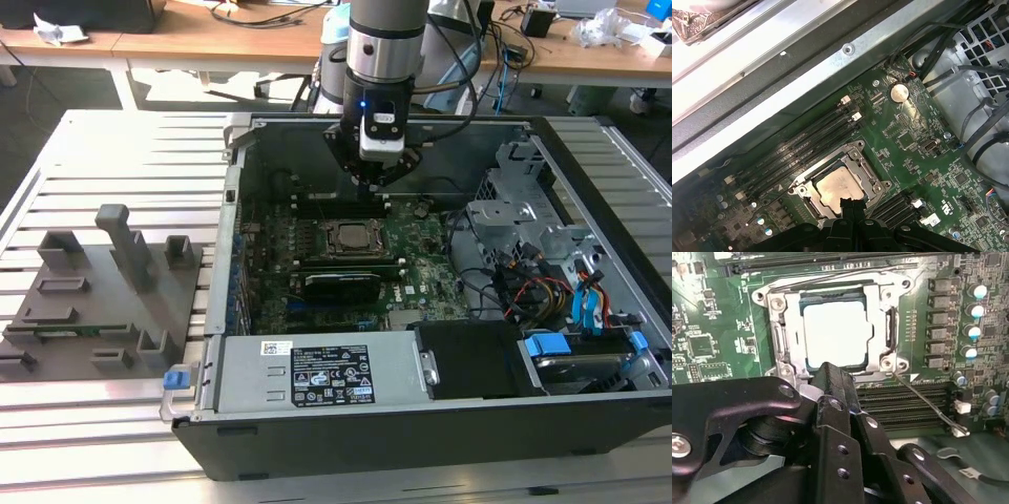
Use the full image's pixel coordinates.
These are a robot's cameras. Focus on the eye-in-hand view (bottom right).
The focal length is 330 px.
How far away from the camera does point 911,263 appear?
21.7 cm

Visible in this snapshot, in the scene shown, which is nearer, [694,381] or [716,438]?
[716,438]

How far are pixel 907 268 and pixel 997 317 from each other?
2.85 inches

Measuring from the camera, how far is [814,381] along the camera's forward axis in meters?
0.162

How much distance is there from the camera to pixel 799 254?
0.206 metres

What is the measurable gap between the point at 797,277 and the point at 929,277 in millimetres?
85

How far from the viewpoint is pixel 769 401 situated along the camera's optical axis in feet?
0.332

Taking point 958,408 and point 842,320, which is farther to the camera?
point 958,408

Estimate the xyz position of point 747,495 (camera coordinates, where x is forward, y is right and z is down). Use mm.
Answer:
(69, -21, 26)

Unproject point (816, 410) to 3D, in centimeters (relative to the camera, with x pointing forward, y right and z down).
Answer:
(11.9, -0.9, 1.2)

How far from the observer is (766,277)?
0.212 metres

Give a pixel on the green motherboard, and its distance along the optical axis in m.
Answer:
(687, 327), 0.220 m

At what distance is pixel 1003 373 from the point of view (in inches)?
10.06

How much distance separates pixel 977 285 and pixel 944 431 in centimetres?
11.2

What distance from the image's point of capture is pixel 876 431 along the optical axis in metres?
0.123

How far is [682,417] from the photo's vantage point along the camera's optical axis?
75mm

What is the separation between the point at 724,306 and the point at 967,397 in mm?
178

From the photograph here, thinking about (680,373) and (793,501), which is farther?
(680,373)
